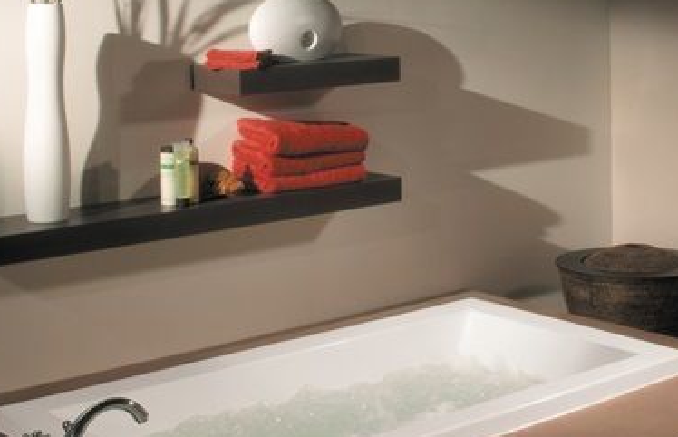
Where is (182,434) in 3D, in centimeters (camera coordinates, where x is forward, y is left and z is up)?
(347, 36, -49)

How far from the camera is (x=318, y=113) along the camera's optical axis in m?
4.04

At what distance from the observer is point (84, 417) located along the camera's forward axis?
114 inches

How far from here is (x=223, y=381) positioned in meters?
3.62

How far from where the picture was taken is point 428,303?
429cm

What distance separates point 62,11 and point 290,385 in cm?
106

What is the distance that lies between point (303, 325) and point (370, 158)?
501 mm

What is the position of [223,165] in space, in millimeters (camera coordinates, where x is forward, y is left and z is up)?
(3862, 291, 133)

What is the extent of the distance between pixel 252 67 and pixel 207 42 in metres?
0.25

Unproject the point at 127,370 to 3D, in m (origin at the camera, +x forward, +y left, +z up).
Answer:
(3.67, 0.51, -0.37)

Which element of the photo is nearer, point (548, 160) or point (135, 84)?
point (135, 84)

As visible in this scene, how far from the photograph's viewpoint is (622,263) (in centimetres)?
427

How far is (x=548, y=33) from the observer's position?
4628 mm

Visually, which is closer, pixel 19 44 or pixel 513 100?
pixel 19 44

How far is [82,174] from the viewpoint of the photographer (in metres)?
3.61

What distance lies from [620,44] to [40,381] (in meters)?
2.21

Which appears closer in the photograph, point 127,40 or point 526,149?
point 127,40

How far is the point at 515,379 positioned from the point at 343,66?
92 centimetres

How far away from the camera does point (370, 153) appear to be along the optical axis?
4194 mm

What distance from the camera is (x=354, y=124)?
4.16 meters

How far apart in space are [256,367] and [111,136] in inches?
25.7
